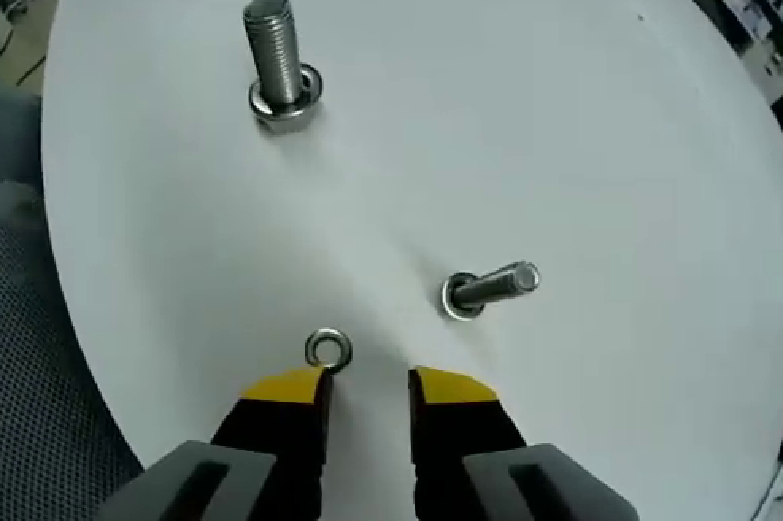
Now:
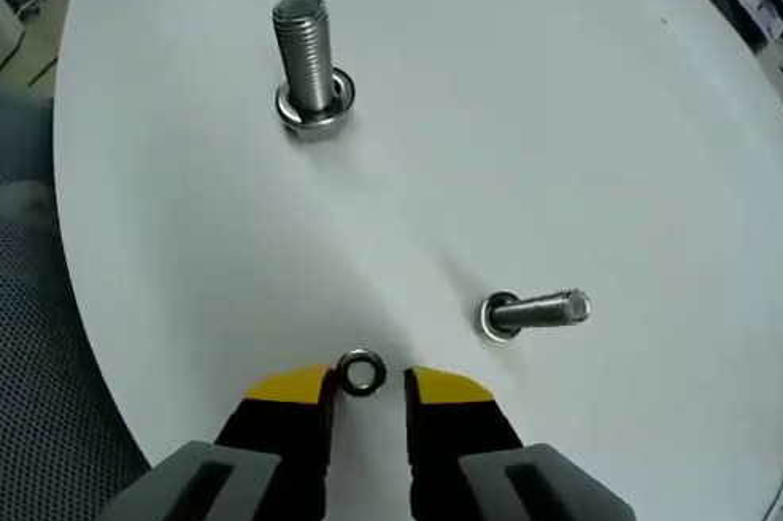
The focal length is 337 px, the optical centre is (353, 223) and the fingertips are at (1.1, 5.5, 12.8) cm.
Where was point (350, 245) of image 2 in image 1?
[319, 232]
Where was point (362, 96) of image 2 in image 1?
[332, 91]
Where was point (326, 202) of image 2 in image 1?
[296, 194]
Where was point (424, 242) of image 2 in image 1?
[390, 229]
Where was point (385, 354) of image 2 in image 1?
[354, 336]
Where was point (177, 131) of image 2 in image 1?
[157, 126]
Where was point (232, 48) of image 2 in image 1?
[210, 47]
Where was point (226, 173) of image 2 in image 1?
[203, 166]
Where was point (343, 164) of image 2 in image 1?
[313, 155]
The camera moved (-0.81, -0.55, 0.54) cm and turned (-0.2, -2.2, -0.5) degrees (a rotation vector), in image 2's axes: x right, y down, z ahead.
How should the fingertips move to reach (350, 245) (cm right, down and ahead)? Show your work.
Match in image 1: (319, 232)
Lens distortion: small
Without the rotation = (319, 232) rotated by (0.2, 2.2, 0.5) degrees = (332, 231)
Disparity in x = 332 - 350 = -18 px
Pixels from centre = 332 - 353 = -21 px
Depth = (focal length * move right - pixels from centre * move ahead) / disparity = (337 * (-0.81) - (-21) * 0.54) / (-18) = (-272.97 - (-11.34)) / (-18) = -261.63 / (-18) = 14.5 cm
Right of the camera = (x - centre x) * depth / focal length = (350 - 353) * 14.5 / 337 = -0.1 cm
Down from the camera = (y - centre y) * depth / focal length = (245 - 223) * 14.5 / 337 = 0.9 cm
Offset = (right, down, depth) - fingertips = (-0.1, 0.9, 14.5) - (1.1, 5.5, 12.8) = (-1.2, -4.6, 1.7) cm
If I closed now, would that point be between the fingertips? no
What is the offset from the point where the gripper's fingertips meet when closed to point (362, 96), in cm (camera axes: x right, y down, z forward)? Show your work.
Match in image 1: (332, 91)
Lens distortion: too large to triangulate
Depth ≈ 16.5 cm
Right of the camera ≈ 0.5 cm
Down from the camera ≈ -6.5 cm
Offset = (right, down, depth) - fingertips = (0.5, -6.5, 16.5) - (1.1, 5.5, 12.8) = (-0.6, -12.0, 3.7) cm
If I closed now, would that point be between the fingertips? no
